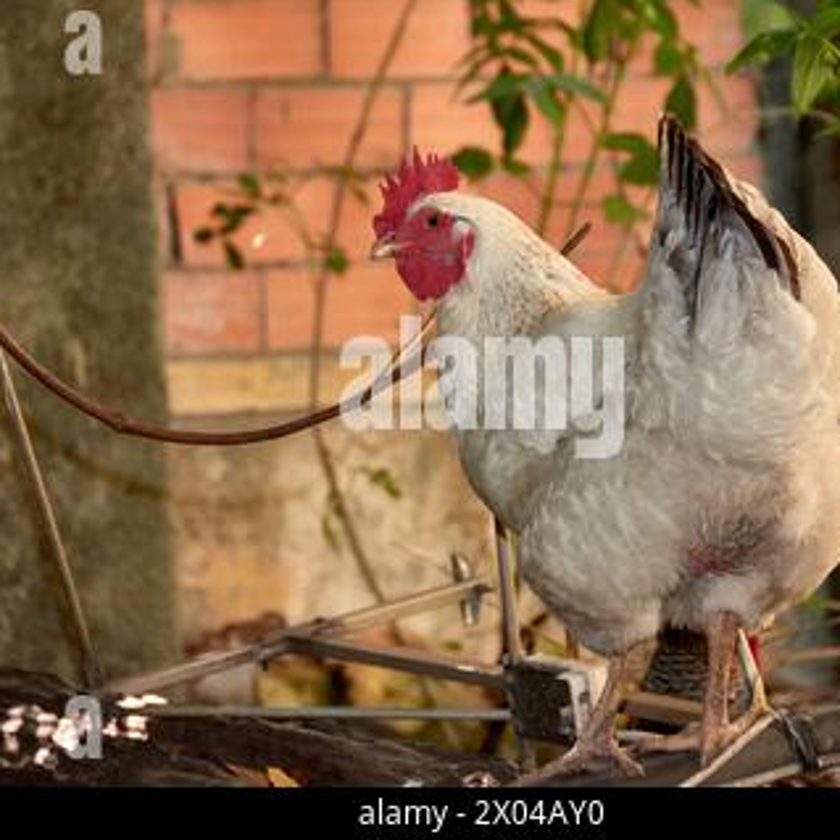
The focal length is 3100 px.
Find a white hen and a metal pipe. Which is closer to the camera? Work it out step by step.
White hen: pixel (688, 417), depth ≈ 174.3 cm
Metal pipe: pixel (46, 512), depth ≈ 194.6 cm
Compare the depths: 174.3 < 194.6
Closer: white hen
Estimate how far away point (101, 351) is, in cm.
250.5
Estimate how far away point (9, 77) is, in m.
2.409
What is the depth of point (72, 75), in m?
2.442
